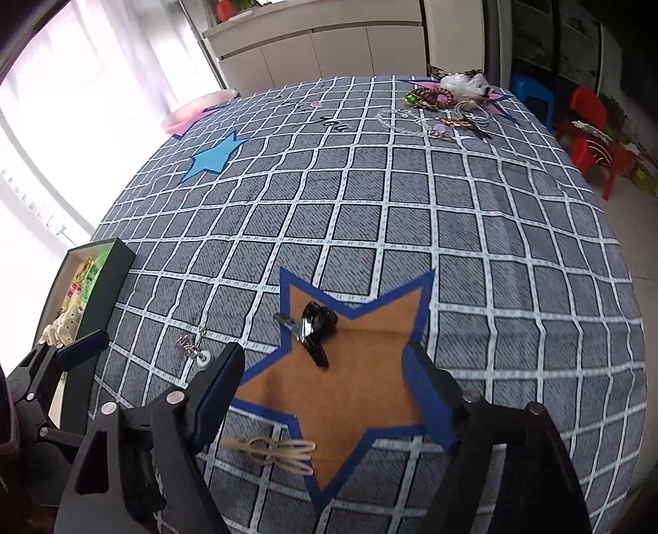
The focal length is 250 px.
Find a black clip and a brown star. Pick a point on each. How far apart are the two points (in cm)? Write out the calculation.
Black clip: pixel (316, 325), depth ≈ 14.3 cm
Brown star: pixel (350, 397), depth ≈ 13.1 cm
Difference in the image plane ≈ 4.4 cm
Depth difference = 14.3 - 13.1 = 1.2 cm
Distance = √(difference in the image plane² + depth difference²) = √(4.4² + 1.2²) = 4.6 cm
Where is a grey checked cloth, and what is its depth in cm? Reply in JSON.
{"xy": [535, 314], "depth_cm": 12.4}
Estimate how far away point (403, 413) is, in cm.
12.0
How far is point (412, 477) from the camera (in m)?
0.099
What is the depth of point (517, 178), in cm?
18.4
